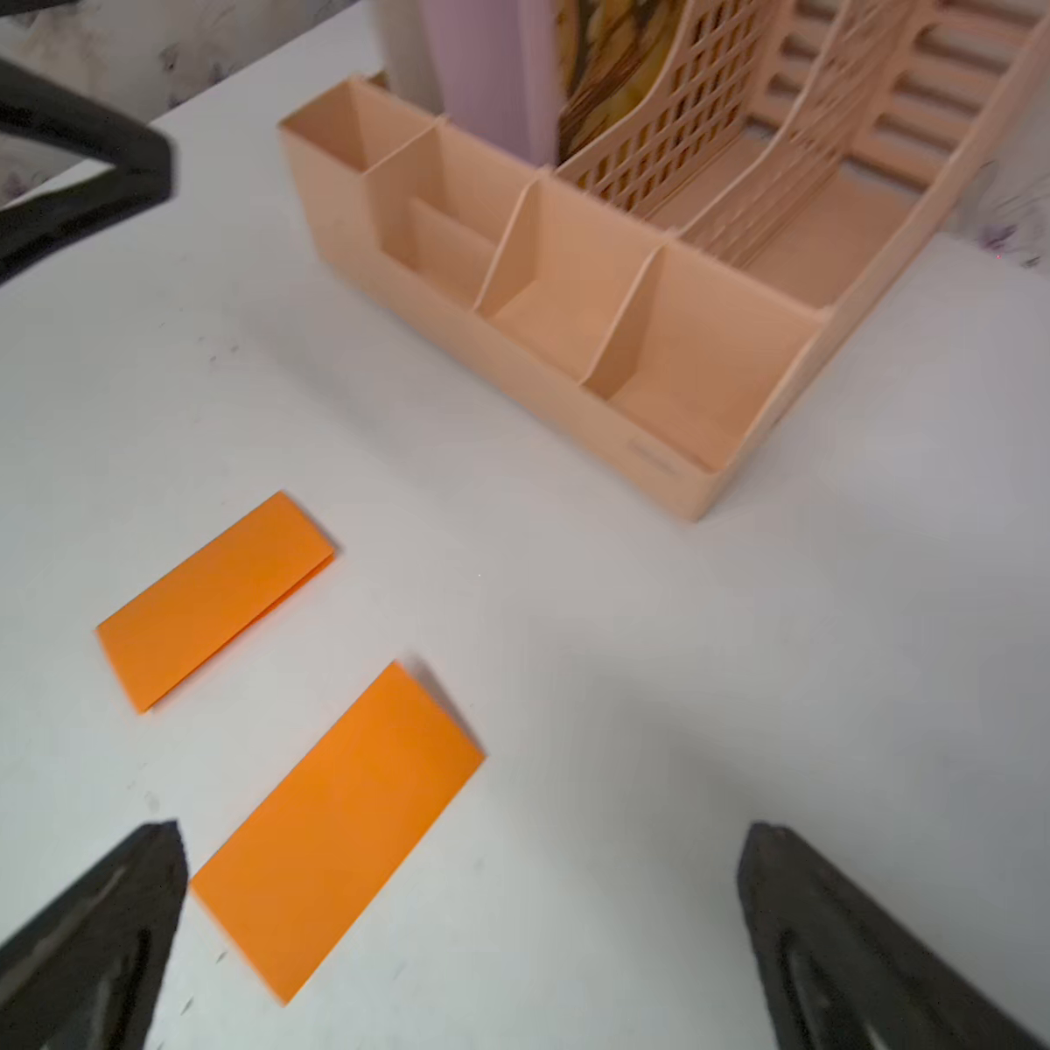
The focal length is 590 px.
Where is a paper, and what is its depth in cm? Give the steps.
Location: (325, 840)
Endpoints: (283, 779), (388, 877)
Apparent span = √((388 - 283)² + (877 - 779)²) = 144 px
Actual span ≈ 6.1 cm
Distance from the camera = focal length · actual span / apparent span = 590 · 6.1 / 144 = 25.0 cm
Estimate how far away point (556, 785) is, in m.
0.264
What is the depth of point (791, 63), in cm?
43.0
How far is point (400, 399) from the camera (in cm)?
37.6
